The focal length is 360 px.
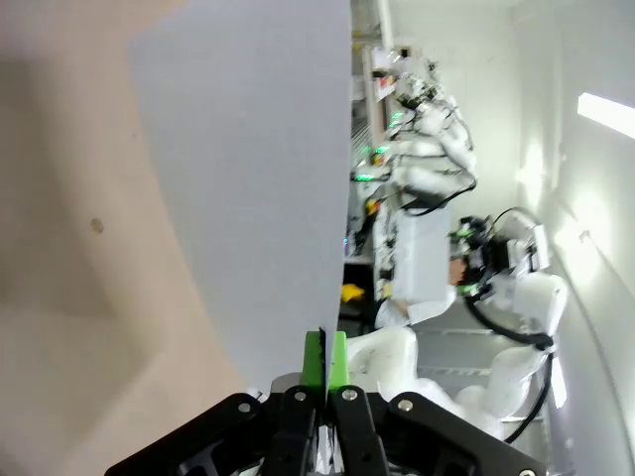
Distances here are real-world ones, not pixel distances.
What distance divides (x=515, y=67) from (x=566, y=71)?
141.7 centimetres

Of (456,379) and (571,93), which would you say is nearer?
(571,93)

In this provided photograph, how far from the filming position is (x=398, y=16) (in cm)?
400.8

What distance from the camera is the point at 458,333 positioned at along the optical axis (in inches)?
158.77

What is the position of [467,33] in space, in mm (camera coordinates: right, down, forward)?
(2005, -2759, 3869)

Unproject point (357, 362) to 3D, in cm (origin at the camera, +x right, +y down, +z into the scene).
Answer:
(10.0, 28.6, 81.8)

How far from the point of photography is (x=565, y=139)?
2.93 m

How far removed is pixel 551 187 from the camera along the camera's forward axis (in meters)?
3.40

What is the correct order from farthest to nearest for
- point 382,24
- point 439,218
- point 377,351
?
1. point 382,24
2. point 439,218
3. point 377,351

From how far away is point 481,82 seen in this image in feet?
13.55

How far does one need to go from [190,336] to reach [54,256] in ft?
0.70

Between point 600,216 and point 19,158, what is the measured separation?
3.39 metres

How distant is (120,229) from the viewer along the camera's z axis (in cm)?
30.2

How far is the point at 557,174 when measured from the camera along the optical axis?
10.446ft

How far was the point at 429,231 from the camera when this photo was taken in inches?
91.77

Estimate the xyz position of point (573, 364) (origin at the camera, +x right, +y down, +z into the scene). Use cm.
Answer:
(241.7, 114.1, 260.1)

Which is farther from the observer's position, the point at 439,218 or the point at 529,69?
the point at 529,69

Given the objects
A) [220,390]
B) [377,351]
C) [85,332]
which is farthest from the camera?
[377,351]

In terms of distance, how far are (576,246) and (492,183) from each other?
210.6 cm

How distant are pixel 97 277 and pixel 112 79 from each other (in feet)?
0.60

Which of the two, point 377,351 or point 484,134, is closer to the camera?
point 377,351

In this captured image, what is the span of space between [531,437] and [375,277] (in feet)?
8.54

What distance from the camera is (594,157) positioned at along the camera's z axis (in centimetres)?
236.7
